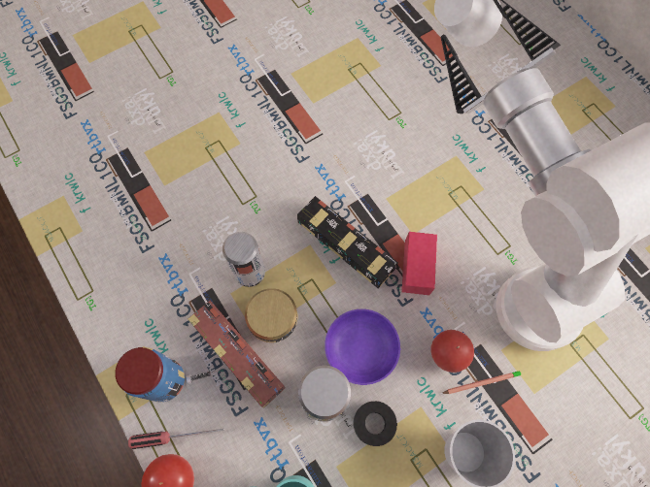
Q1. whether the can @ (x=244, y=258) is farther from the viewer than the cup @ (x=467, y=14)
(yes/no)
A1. Yes

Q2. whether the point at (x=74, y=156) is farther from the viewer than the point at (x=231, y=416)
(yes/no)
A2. Yes

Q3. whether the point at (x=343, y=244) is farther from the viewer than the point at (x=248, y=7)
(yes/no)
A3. No

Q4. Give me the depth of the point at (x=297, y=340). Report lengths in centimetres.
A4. 89.8 centimetres

